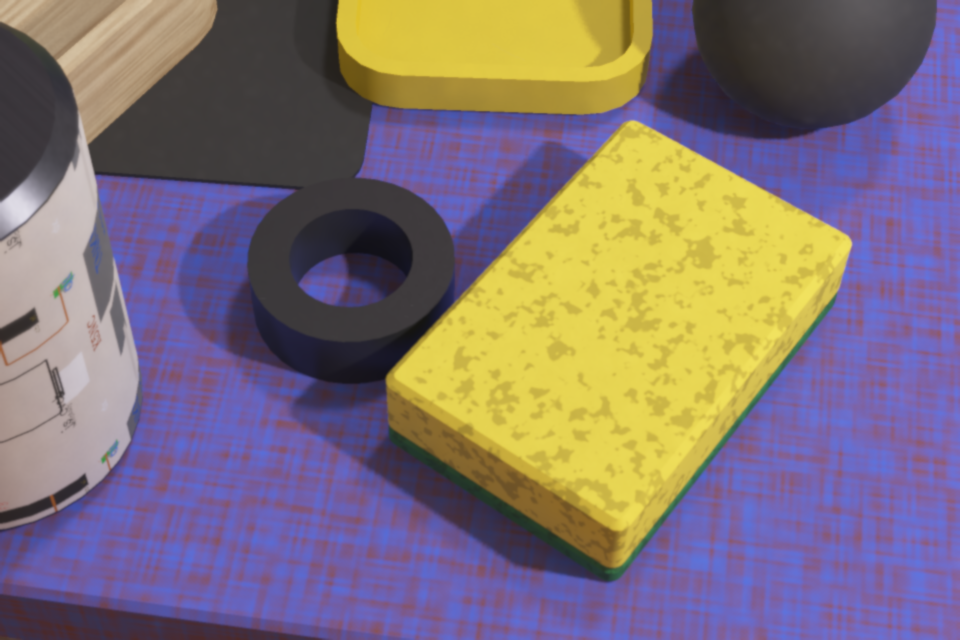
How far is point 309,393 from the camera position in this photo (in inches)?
18.69

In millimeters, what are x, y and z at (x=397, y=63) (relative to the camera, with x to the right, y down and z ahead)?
(-23, -72, 522)

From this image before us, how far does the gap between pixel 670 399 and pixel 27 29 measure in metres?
0.230

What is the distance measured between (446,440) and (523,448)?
22 millimetres

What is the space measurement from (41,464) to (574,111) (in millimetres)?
188

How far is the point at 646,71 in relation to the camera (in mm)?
534

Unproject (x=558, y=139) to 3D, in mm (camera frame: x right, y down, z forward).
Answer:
(22, -51, 527)

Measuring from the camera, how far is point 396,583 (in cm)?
44.3

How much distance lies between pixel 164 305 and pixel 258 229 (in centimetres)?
3.4

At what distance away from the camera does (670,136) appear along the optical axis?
528 mm

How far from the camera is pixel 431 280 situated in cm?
47.3

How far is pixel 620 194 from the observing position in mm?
479

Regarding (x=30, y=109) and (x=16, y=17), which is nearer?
(x=30, y=109)

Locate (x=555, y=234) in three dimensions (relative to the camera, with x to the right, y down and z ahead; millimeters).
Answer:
(19, -22, 471)

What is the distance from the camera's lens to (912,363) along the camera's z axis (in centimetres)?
48.3

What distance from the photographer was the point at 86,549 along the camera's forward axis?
447 mm

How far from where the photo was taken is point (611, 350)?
45.0 centimetres

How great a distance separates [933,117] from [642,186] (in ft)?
0.348

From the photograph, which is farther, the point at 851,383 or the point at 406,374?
the point at 851,383

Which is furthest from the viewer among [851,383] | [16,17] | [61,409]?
[16,17]

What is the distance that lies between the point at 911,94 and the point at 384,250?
164 mm

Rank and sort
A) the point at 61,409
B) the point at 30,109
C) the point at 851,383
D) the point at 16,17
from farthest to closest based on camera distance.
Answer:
the point at 16,17
the point at 851,383
the point at 61,409
the point at 30,109
